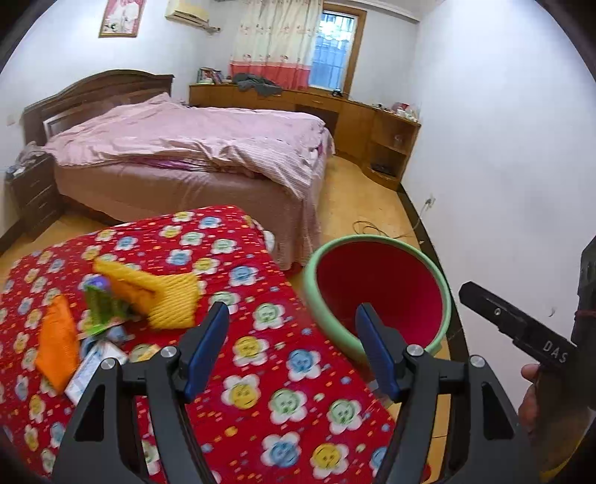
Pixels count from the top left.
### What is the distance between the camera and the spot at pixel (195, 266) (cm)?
roughly 31.0 centimeters

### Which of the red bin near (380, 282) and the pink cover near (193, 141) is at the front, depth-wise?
the red bin

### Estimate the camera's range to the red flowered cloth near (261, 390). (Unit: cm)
roughly 19.6 centimeters

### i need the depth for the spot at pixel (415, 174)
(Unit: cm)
roughly 188.2 centimeters

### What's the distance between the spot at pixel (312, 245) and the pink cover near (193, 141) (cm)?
roughly 68.0 centimeters

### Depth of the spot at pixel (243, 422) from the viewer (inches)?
roughly 6.5 inches

